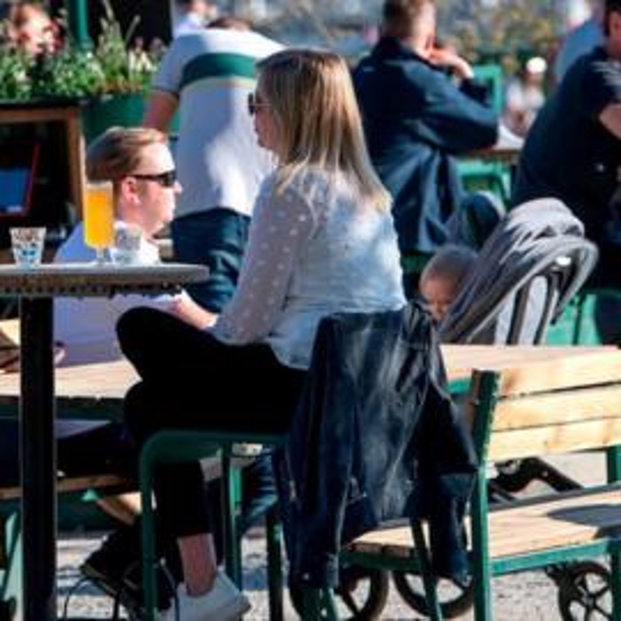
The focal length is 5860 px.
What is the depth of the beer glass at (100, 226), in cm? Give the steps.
Endpoints: (100, 181), (100, 260)
Actual size ~ 18.0 cm
Size in pixels = 260 - 181 = 79 px
Distance from the camera = focal length * actual size / size in pixels = 5860 * 18.0 / 79 = 1335.2 cm
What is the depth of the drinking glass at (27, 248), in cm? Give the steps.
Endpoints: (27, 227), (27, 266)
Actual size ~ 8.4 cm
Size in pixels = 266 - 227 = 39 px
Distance from the camera = focal length * actual size / size in pixels = 5860 * 8.4 / 39 = 1262.2 cm
